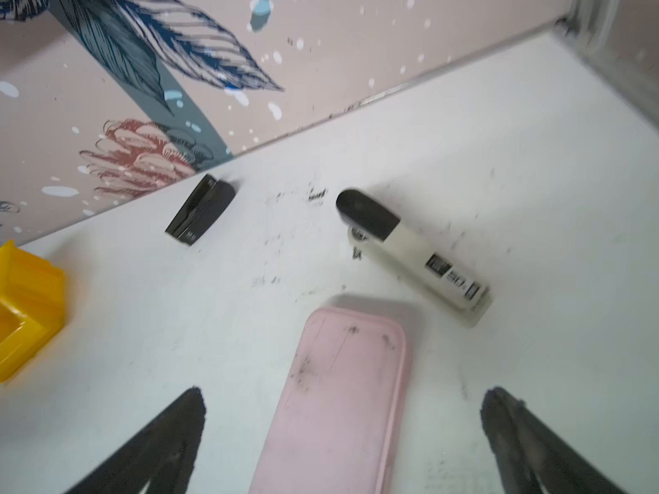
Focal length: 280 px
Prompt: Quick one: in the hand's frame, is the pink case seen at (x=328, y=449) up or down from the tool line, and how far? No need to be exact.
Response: down 5 in

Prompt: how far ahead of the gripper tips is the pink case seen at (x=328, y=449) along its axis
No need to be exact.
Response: 2 in

